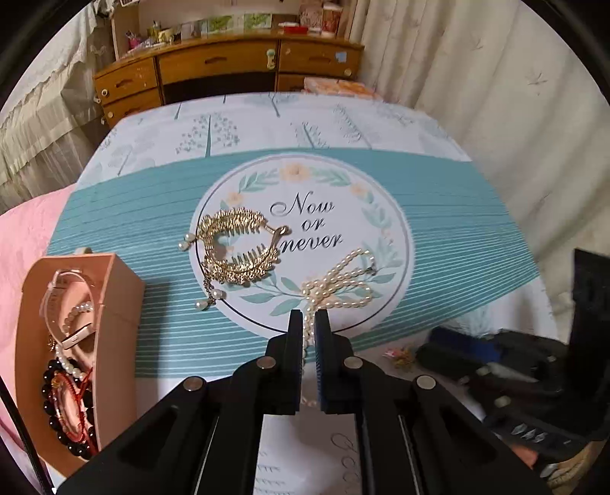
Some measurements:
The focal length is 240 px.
Question: How far from the camera would you say the spot at 245,81 is? No need to be exact. Write numbers in words.
Answer: Seventy-five centimetres

Question: Which is closer: the spot at 112,256, the spot at 156,336?
Answer: The spot at 112,256

Question: Give me the depth of the spot at 487,203. No need to be exact. Write numbers in words.
Answer: Twenty-seven centimetres

